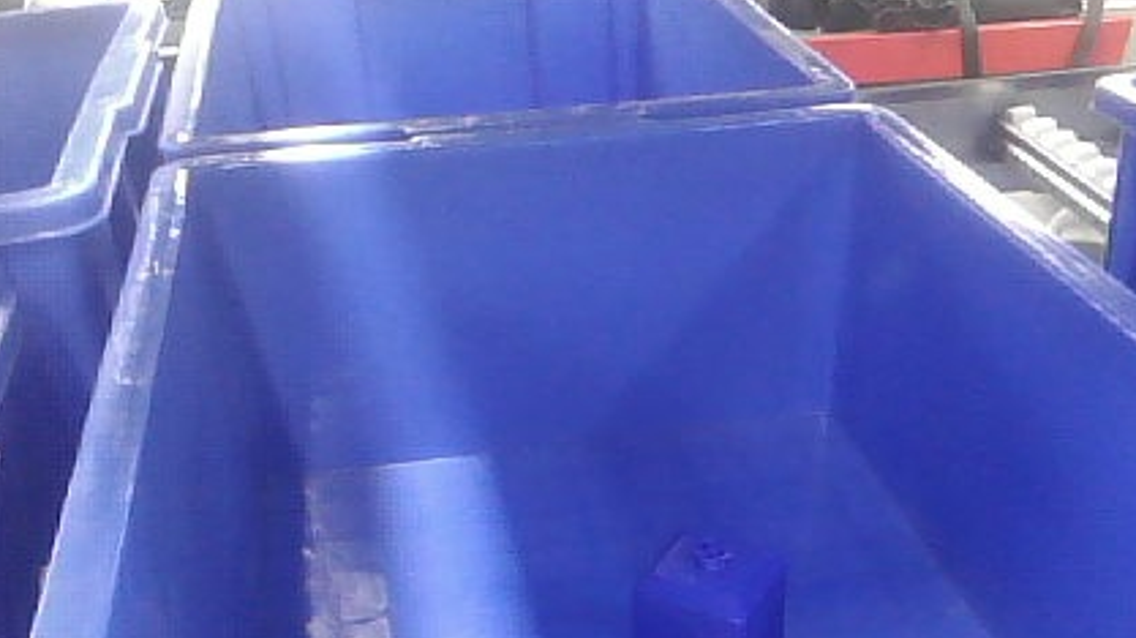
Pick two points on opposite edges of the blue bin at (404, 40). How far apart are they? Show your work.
True size ~ 34.9 cm
Edge pixels: (179, 59), (760, 12)
Size in pixels = sqrt((760 - 179)**2 + (59 - 12)**2) = 583 px
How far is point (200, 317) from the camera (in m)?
0.550
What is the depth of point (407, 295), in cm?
66.4
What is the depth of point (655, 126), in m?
0.657
